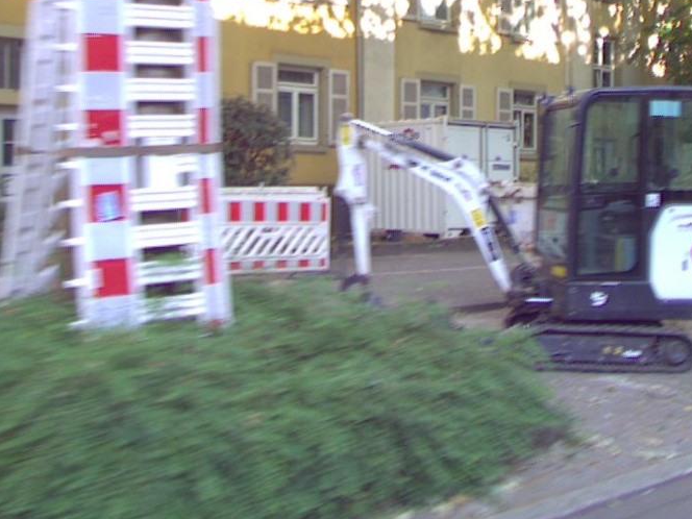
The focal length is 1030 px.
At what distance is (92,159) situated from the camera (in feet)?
18.4

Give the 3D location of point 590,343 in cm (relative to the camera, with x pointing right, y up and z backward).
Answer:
(198, -64, -855)

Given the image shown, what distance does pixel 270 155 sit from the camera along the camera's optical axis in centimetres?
1783

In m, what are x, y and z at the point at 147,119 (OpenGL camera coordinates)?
(-3.67, 2.49, -18.85)

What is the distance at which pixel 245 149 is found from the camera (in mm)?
17648

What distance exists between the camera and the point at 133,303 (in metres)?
5.75

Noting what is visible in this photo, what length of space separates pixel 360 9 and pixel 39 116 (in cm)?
1668

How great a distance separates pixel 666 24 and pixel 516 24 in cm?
521

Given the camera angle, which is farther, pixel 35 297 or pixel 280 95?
pixel 280 95

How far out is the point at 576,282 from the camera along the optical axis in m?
8.56

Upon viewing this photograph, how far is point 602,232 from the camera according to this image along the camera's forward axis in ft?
30.1

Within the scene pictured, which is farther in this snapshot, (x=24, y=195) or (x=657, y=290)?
(x=657, y=290)

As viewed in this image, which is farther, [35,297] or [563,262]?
[563,262]

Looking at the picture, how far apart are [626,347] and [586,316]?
1.72 ft

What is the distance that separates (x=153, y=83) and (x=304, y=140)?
3.87 m

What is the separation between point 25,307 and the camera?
5598 millimetres

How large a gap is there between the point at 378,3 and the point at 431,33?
2362 millimetres

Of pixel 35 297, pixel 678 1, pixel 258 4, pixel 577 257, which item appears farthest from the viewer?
pixel 678 1

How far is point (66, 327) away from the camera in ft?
17.2

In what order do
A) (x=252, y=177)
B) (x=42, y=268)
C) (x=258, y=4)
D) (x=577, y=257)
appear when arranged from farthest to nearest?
(x=258, y=4) → (x=252, y=177) → (x=577, y=257) → (x=42, y=268)

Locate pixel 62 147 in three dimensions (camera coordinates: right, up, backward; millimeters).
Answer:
(-1587, 599, -5696)

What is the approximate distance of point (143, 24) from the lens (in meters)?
18.7

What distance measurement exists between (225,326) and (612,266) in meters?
4.05
